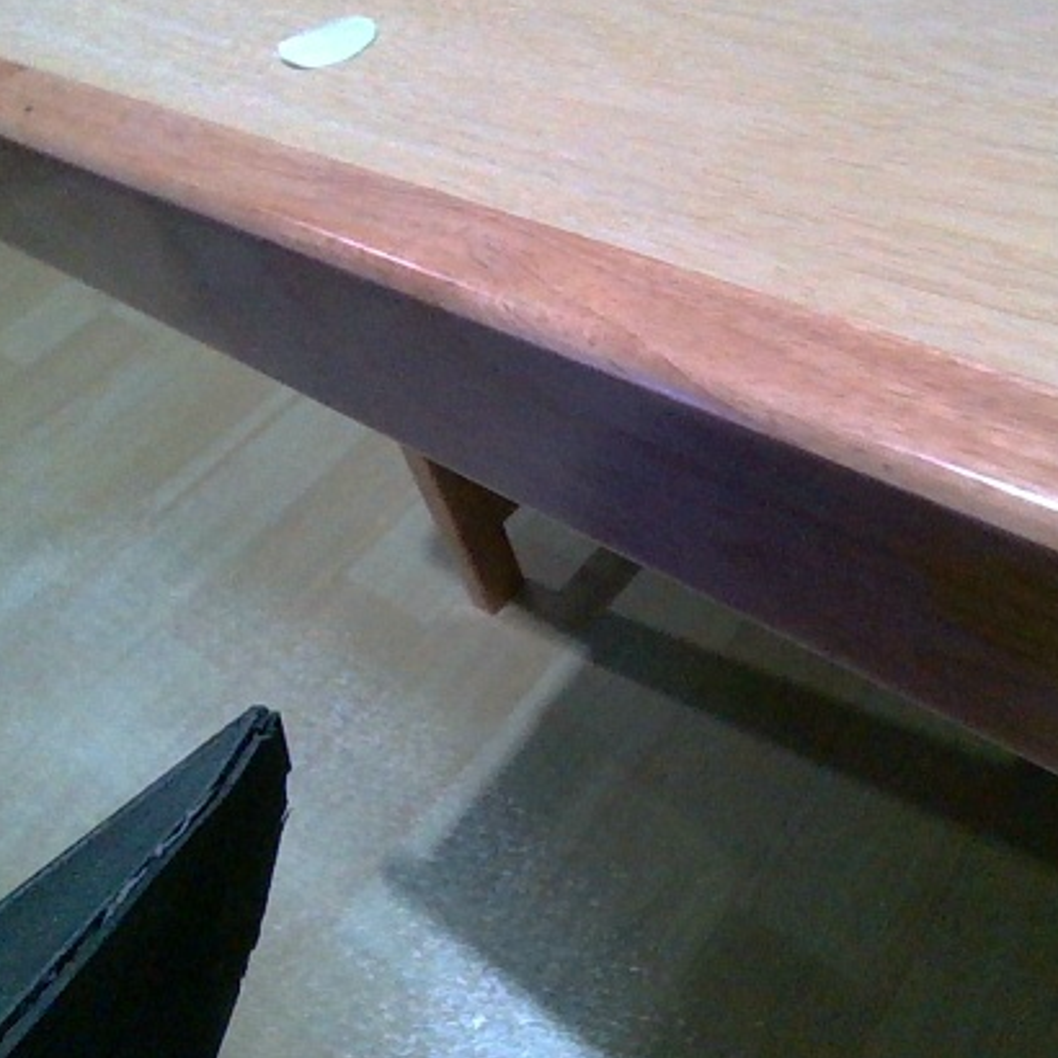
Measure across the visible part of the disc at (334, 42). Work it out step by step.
Physical size: about 2.4 cm
Edge pixels: (281, 60), (374, 29)
Size in the image = sqrt((374 - 281)^2 + (60 - 29)^2) = 98 px
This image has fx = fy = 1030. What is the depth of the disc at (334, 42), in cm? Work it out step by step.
Depth = focal length * physical size / size in the image = 1030 * 2.4 / 98 = 25.2 cm
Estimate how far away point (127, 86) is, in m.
0.259
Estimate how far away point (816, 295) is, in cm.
15.9
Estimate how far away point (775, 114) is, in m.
0.196
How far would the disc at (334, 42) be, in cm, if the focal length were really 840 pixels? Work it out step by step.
Depth = focal length * physical size / size in the image = 840 * 2.4 / 98 = 20.6 cm
